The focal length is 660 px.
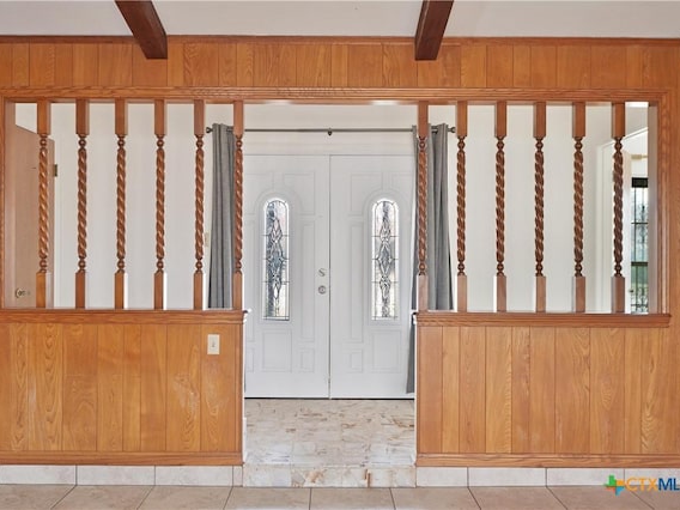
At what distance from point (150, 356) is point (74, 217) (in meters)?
2.30

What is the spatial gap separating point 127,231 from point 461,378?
3.05 metres

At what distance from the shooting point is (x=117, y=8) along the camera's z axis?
9.95 ft

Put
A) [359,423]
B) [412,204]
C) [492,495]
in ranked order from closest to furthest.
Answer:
[492,495]
[359,423]
[412,204]

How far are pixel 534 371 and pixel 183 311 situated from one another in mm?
1836

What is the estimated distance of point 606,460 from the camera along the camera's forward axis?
344 cm

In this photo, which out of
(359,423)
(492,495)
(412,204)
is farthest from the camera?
(412,204)

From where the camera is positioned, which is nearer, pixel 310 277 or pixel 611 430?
pixel 611 430

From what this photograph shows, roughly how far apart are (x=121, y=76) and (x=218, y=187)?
1.74 m

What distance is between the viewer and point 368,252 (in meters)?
5.32

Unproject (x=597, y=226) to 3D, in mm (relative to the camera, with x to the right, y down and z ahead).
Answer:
(2039, -223, 5276)

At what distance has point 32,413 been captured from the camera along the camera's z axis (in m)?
3.37

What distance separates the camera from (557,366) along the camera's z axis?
135 inches

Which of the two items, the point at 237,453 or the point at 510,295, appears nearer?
the point at 237,453

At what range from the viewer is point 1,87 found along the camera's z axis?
11.0 feet

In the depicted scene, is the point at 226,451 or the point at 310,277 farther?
the point at 310,277

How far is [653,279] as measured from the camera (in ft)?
11.6

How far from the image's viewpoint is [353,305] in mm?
5329

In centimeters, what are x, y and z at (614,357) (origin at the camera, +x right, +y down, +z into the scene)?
(142, 53, 345)

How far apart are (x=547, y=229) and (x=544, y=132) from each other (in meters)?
1.97

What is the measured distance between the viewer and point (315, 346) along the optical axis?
209 inches

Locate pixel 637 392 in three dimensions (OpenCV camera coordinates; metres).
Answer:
(1.54, 0.71, 3.45)

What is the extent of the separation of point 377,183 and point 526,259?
1326 mm
